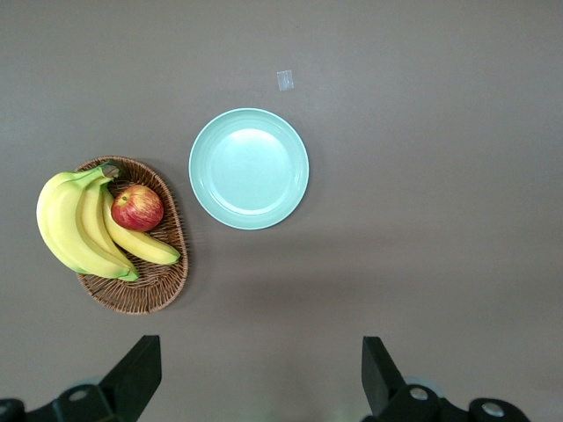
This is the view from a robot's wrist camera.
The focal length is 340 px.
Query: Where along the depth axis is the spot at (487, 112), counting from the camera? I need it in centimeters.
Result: 54.9 centimeters.
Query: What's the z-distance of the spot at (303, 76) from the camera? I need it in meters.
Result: 0.554 meters.
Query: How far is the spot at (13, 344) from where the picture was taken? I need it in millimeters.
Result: 660 millimeters.
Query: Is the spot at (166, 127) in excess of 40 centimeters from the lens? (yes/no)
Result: Yes.
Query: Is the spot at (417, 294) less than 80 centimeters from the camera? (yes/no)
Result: Yes.
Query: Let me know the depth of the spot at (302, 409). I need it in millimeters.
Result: 652 millimeters.
